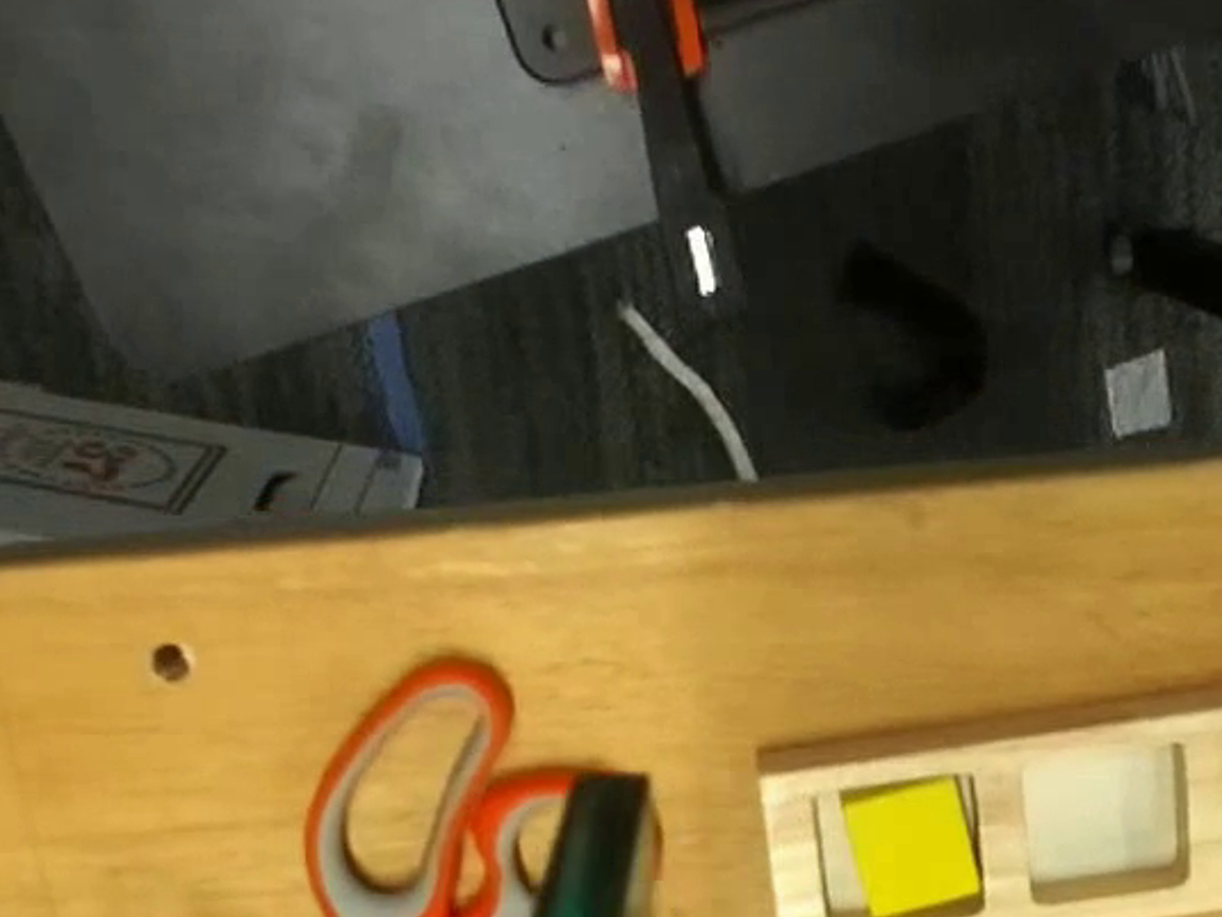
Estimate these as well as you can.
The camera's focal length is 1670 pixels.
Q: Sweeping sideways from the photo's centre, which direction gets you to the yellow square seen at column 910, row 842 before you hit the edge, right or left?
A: right
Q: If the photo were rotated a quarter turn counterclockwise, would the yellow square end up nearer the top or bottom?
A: top
